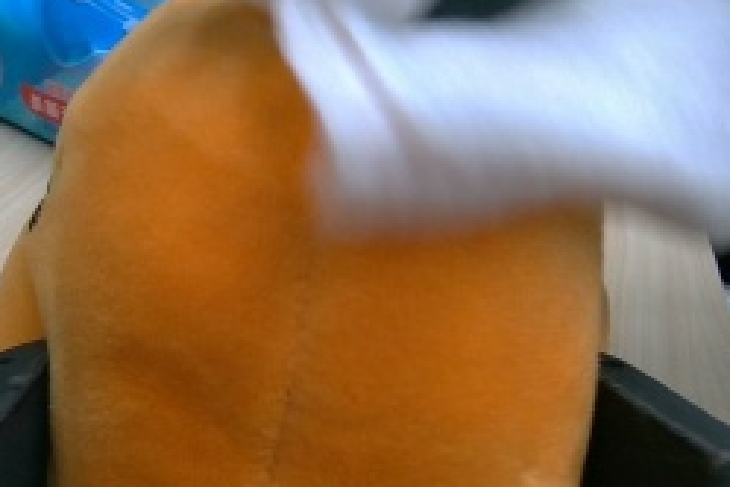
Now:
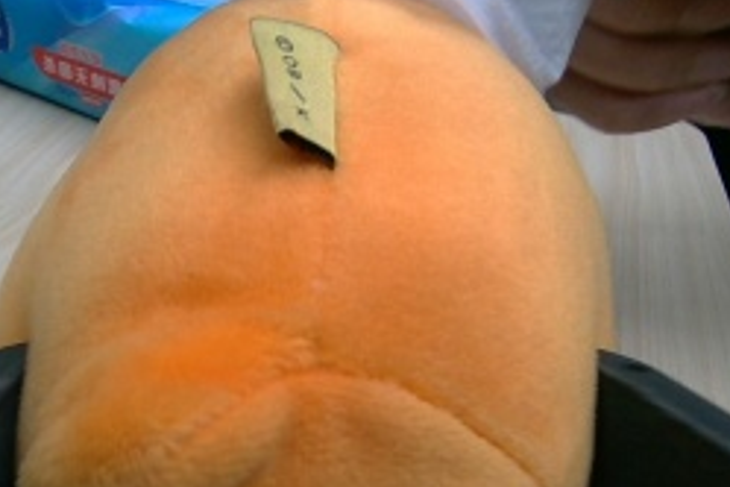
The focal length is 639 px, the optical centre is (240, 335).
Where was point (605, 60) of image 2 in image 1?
hidden
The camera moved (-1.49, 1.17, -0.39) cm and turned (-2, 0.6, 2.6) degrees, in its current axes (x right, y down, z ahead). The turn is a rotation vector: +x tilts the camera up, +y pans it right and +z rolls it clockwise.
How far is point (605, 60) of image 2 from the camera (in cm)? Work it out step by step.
In image 1: hidden, so can't triangulate
Depth by eye ≈ 18.1 cm
